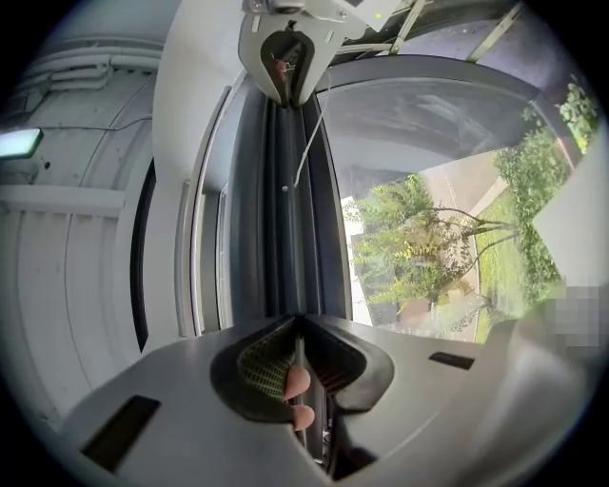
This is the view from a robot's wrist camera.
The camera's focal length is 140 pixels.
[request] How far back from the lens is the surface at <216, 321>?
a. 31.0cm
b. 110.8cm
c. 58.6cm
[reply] c
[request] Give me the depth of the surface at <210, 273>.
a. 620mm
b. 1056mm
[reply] a
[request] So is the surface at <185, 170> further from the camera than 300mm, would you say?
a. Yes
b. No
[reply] a
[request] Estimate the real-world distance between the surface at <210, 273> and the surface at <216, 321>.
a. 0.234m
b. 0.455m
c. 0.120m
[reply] a
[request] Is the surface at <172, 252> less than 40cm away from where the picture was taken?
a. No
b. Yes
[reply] a
